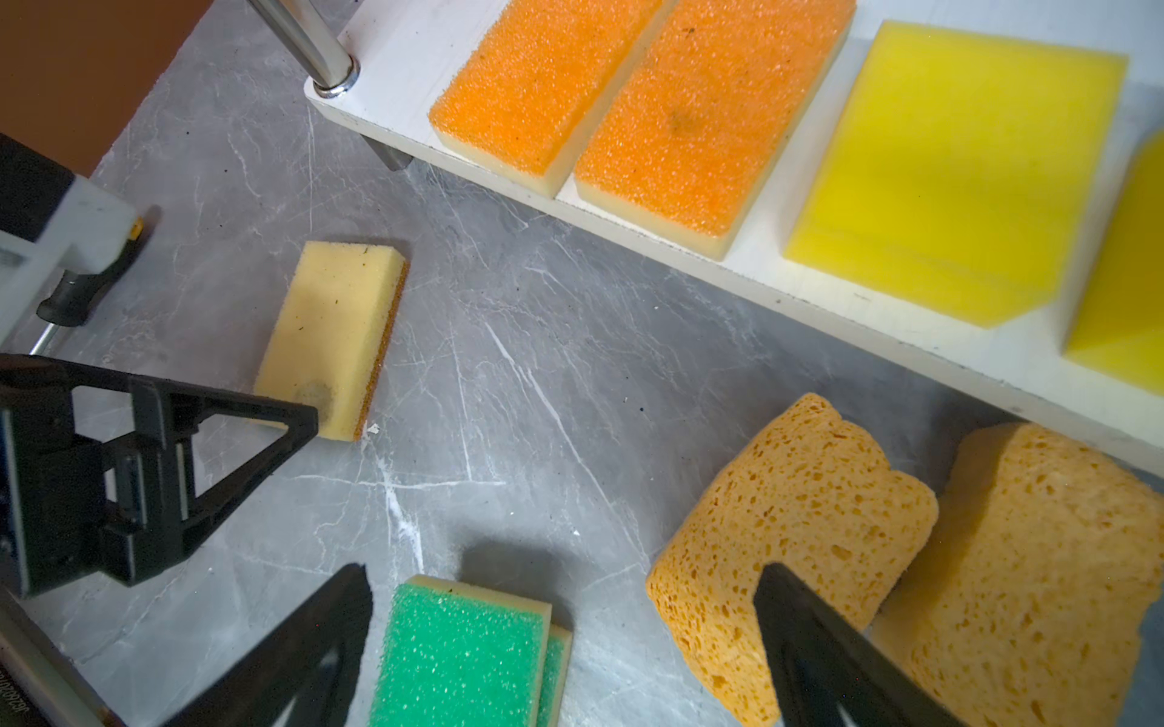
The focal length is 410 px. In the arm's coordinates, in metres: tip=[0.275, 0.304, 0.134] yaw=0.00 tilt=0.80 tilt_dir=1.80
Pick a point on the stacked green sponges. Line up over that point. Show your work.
Stacked green sponges: at (459, 655)
Spot straight below the gripper: (618, 533)
Error right in the image ≈ -0.063 m
Error up in the image ≈ -0.041 m
Image right, in the arm's axes = (cos(yaw), sin(yaw)) = (cos(0.00), sin(0.00)) = (1.000, 0.000)
Image up, in the arm's axes = (-sin(yaw), cos(yaw)) = (0.000, 1.000)
Move = error right · image right + error up · image up = -0.063 · (1.000, 0.000) + (-0.041) · (0.000, 1.000) = (-0.063, -0.041) m
Target = tip + move = (0.275, 0.304) + (-0.063, -0.041) = (0.212, 0.263) m
Length of the move = √((-0.063)² + (-0.041)²) = 0.075 m
Lined up before the move (within 0.02 m)? 0.075 ≥ 0.02, so no
